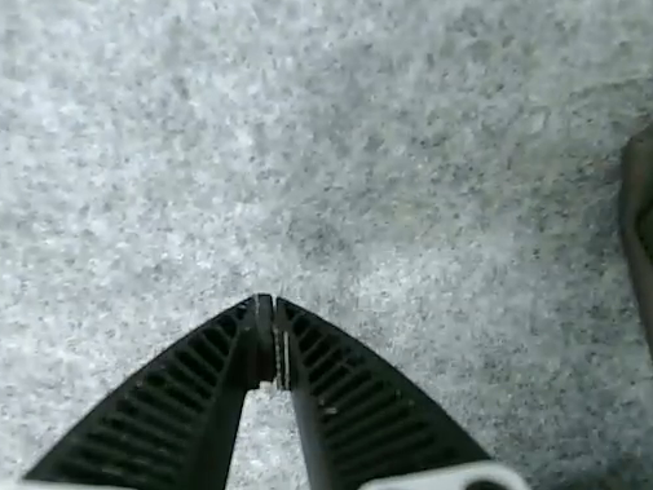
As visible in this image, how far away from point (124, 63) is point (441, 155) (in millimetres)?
70

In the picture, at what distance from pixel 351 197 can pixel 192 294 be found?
45mm

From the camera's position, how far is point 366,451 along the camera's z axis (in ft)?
0.285

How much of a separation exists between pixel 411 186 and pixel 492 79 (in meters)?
0.028

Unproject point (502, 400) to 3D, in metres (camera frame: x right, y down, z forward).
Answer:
(0.045, 0.040, 0.157)

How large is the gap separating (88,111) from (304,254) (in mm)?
57

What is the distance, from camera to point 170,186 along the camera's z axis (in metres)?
0.129

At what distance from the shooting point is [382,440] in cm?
8.8

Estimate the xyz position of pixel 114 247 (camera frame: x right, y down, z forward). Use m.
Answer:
(-0.049, 0.001, 0.135)

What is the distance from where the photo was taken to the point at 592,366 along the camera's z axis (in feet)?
0.505

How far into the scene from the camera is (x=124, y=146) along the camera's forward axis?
0.409 ft

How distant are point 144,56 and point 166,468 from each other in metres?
0.079

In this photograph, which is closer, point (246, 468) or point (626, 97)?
point (626, 97)

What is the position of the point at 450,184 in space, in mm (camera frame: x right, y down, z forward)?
(28, -14, 132)

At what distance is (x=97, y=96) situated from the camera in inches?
4.72

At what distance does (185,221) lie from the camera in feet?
0.436

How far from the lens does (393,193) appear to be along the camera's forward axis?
132 millimetres

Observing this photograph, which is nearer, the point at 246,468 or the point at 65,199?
the point at 65,199

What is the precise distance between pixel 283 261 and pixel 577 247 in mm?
68

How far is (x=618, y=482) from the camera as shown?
17.1 centimetres
